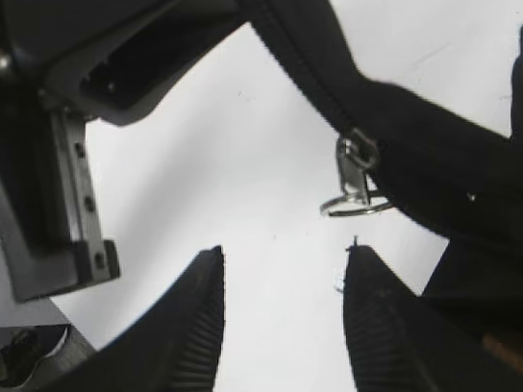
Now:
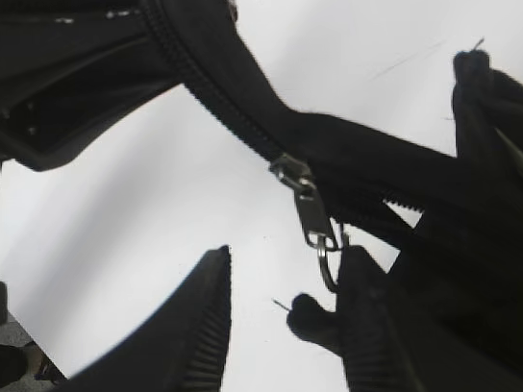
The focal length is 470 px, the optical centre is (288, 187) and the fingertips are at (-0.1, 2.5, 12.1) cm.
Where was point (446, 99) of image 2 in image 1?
[504, 76]
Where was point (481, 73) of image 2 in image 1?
out of view
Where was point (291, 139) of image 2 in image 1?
[363, 113]
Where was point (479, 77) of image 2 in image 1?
out of view
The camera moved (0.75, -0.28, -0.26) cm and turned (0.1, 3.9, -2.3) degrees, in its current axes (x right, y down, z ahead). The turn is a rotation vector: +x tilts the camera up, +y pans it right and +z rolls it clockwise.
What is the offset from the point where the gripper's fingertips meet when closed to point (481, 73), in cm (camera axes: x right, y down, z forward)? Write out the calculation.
Same point in image 1: out of view, so can't triangulate
Depth by eye ~ 13.5 cm
Right of the camera = (x - centre x) * depth / focal length = (481 - 288) * 13.5 / 470 = 5.5 cm
Down from the camera = (y - centre y) * depth / focal length = (73 - 187) * 13.5 / 470 = -3.3 cm
Offset = (right, down, depth) - fingertips = (5.5, -3.3, 13.5) - (-0.1, 2.5, 12.1) = (5.6, -5.8, 1.4) cm
Would the fingertips close on that exact spot? no
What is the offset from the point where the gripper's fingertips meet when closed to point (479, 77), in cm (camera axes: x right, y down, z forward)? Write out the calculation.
Same point in image 1: out of view, so can't triangulate
Depth by eye ~ 13.5 cm
Right of the camera = (x - centre x) * depth / focal length = (479 - 288) * 13.5 / 470 = 5.5 cm
Down from the camera = (y - centre y) * depth / focal length = (77 - 187) * 13.5 / 470 = -3.2 cm
Offset = (right, down, depth) - fingertips = (5.5, -3.2, 13.5) - (-0.1, 2.5, 12.1) = (5.6, -5.7, 1.4) cm
Would the fingertips close on that exact spot? no
